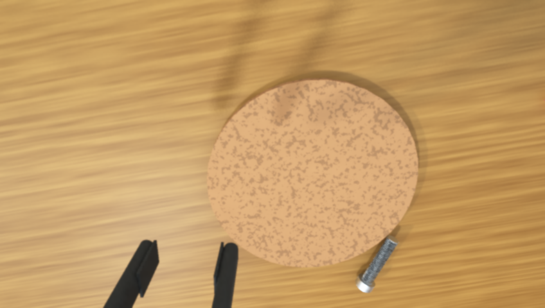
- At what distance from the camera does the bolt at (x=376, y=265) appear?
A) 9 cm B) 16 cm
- B
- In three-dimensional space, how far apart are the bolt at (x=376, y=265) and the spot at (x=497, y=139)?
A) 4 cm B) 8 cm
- B
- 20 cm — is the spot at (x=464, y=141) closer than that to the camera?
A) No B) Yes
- B
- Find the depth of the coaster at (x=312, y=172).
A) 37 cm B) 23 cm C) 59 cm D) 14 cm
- D
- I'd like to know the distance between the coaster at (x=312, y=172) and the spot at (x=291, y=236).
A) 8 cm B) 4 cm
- B
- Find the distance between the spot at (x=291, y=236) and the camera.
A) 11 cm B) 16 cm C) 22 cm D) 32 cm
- B
